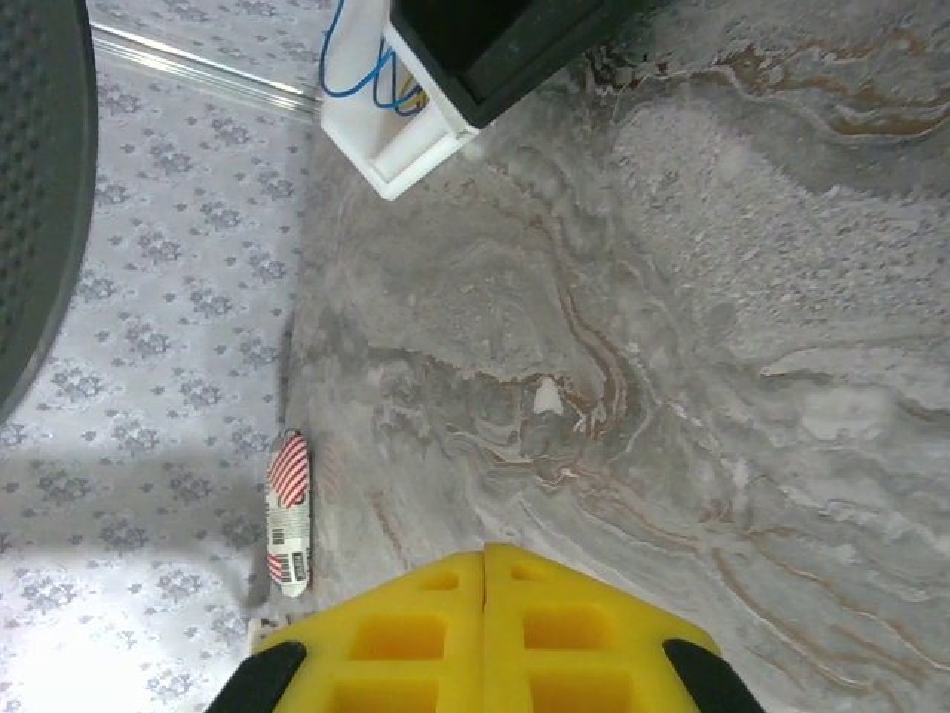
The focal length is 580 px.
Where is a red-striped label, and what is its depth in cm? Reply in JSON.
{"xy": [290, 513], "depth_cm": 56.6}
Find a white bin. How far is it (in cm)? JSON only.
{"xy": [379, 134], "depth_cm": 39.5}
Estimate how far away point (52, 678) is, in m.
0.632
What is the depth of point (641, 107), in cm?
24.0
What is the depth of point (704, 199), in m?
0.208
